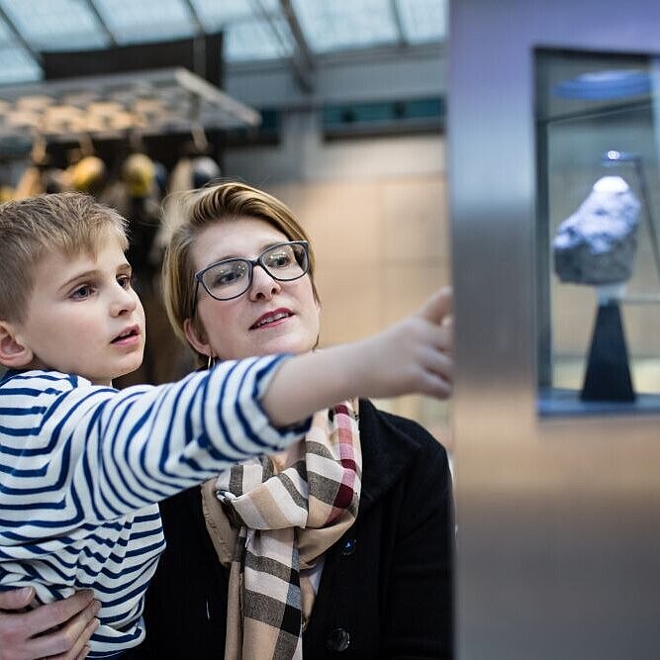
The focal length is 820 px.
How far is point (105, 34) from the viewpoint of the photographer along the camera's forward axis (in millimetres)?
7074

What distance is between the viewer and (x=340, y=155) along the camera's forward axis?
7.33m

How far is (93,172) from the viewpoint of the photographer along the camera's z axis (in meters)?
4.98

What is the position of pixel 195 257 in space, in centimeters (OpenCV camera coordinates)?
(-21, -11, 131)

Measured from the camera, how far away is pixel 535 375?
625mm

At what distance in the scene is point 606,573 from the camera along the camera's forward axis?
64 cm

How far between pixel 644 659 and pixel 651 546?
9 centimetres

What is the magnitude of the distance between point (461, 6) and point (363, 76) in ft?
22.5

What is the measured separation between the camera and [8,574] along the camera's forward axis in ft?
3.08

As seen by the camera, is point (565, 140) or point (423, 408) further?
point (423, 408)

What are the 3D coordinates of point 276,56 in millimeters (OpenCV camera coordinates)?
(-476, -2434, 7340)

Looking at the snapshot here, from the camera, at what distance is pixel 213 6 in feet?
22.2

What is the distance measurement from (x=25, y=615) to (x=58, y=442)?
0.26 metres

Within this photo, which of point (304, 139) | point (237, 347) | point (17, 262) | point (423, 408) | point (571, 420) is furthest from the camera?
point (304, 139)

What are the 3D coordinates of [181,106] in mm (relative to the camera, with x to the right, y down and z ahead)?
(-905, -1364, 5023)

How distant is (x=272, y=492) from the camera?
1.13 m

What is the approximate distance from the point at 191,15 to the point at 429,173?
7.78 feet

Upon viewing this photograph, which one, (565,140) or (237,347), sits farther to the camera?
(237,347)

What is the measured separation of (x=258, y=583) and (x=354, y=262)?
247 inches

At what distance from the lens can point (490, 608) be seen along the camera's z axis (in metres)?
0.63

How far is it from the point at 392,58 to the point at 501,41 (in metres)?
6.79

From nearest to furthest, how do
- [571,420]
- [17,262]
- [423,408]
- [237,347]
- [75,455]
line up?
[571,420], [75,455], [17,262], [237,347], [423,408]

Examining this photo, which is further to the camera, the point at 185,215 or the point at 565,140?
the point at 185,215
